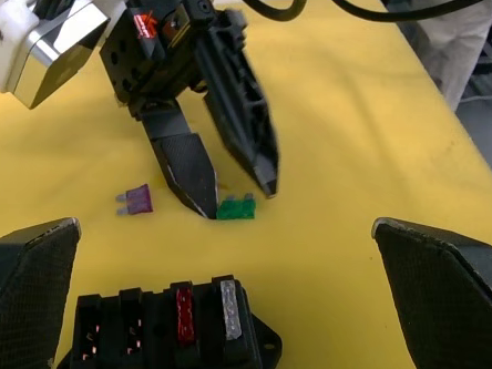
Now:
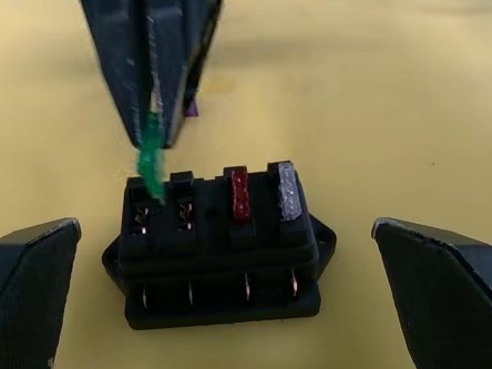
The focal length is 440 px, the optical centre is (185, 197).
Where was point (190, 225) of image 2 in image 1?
[138, 343]
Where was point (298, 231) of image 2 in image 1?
[240, 350]
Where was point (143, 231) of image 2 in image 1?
[93, 350]
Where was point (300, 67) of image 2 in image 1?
hidden
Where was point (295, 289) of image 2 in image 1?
out of view
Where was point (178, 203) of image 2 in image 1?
[127, 321]
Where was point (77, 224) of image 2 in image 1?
on the gripper
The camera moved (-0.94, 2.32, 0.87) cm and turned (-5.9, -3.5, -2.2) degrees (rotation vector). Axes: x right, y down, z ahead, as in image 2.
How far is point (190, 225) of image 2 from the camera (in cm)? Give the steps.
In image 1: (138, 343)
Lens distortion: small
With the camera's turn undone = (138, 343) rotated by (5.9, 3.5, 2.2) degrees = (161, 292)
Shift in y = 292 − 225 = 67 px
Pixels from centre = 292 − 197 = 95 px
Depth = (focal length × move down − pixels from centre × move ahead) / shift = (440 × 2.32 − 95 × 0.87) / 67 = (1020.8 − 82.65) / 67 = 938.15 / 67 = 14.0 cm
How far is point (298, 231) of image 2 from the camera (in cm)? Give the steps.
In image 1: (240, 350)
Lens distortion: small
With the camera's turn undone = (240, 350) rotated by (5.9, 3.5, 2.2) degrees = (261, 304)
Shift in y = 304 − 231 = 73 px
Pixels from centre = 304 − 197 = 107 px
Depth = (focal length × move down − pixels from centre × move ahead) / shift = (440 × 2.32 − 107 × 0.87) / 73 = (1020.8 − 93.09) / 73 = 927.71 / 73 = 12.7 cm
